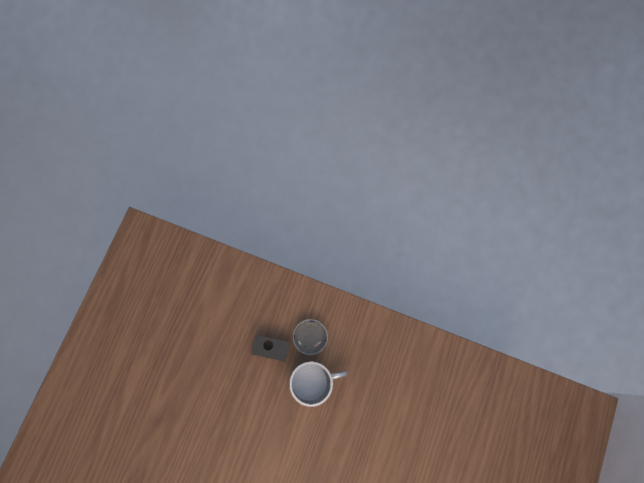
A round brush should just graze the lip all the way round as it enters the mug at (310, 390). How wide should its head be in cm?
roughly 7 cm
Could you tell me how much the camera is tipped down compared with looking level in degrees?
roughly 77 deg
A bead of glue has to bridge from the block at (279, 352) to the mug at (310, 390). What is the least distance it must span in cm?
roughly 2 cm
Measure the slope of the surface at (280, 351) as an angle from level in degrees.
roughly 0 deg
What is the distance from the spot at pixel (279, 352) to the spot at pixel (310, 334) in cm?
roughly 8 cm
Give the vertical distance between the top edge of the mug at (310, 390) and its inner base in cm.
roughly 8 cm
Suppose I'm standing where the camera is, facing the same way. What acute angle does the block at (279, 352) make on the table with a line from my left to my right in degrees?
roughly 12 deg
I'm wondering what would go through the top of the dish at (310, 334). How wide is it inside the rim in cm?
roughly 7 cm
